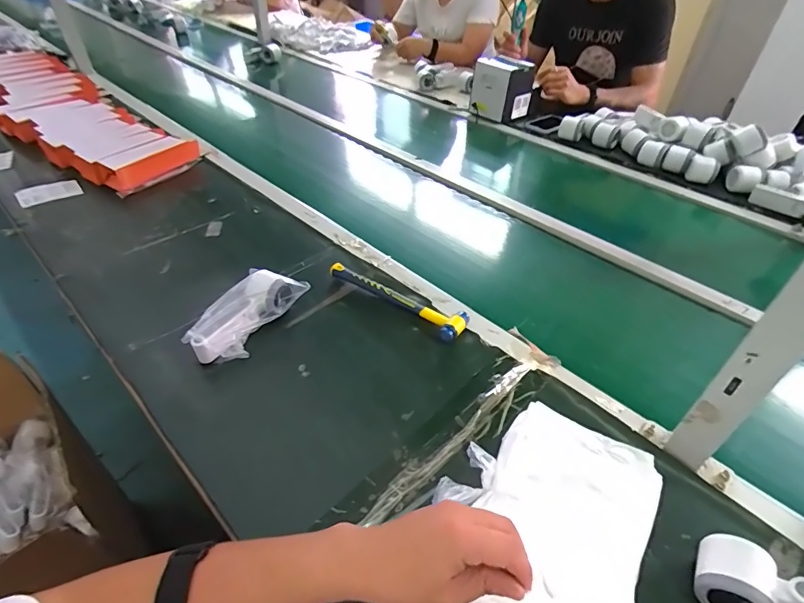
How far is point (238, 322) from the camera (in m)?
0.633
